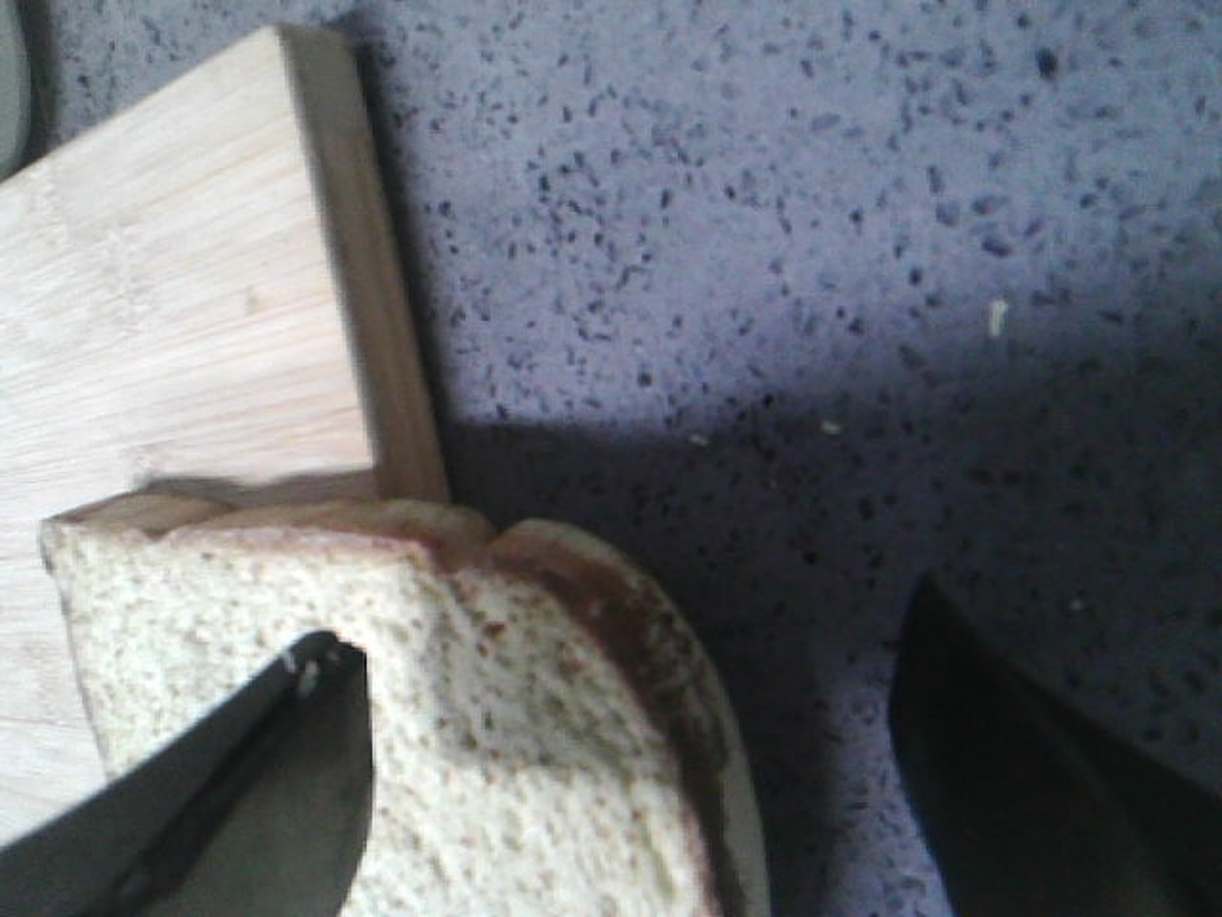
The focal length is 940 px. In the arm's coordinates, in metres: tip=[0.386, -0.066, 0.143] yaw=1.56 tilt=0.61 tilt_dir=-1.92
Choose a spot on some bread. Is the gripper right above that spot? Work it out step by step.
Bread: pixel (562, 765)
Where the gripper would land: (665, 669)
Gap right in the image ~ -0.015 m
Gap up in the image ~ -0.016 m
Image right, in the arm's axes = (cos(yaw), sin(yaw)) = (cos(1.56), sin(1.56)) = (0.011, 1.000)
Image up, in the arm's axes = (-sin(yaw), cos(yaw)) = (-1.000, 0.011)
Move = gap right * image right + gap up * image up = -0.015 * (0.011, 1.000) + (-0.016) * (-1.000, 0.011) = (0.016, -0.015) m
Goal = tip + move = (0.386, -0.066) + (0.016, -0.015) = (0.402, -0.081) m
Distance to move = sqrt(0.016**2 + (-0.015)**2) = 0.022 m
Lined up (within 0.02 m)? 0.022 >= 0.02, so no
